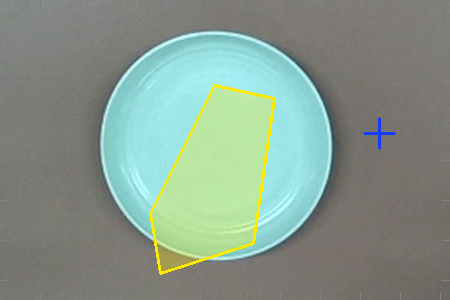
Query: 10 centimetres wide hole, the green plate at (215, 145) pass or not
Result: no
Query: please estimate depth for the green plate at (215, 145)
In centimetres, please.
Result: 57.3 centimetres
